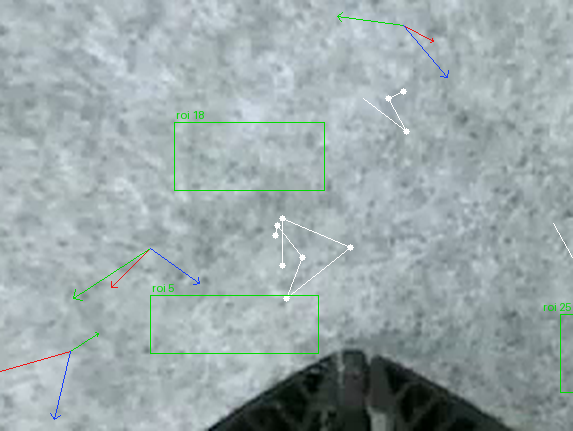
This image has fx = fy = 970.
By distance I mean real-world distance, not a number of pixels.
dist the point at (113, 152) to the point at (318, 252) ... 27 mm
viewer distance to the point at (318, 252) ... 117 mm
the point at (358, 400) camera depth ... 115 mm
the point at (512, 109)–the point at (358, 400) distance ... 39 mm
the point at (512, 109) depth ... 114 mm
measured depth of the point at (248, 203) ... 118 mm
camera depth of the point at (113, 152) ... 119 mm
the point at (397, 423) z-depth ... 105 mm
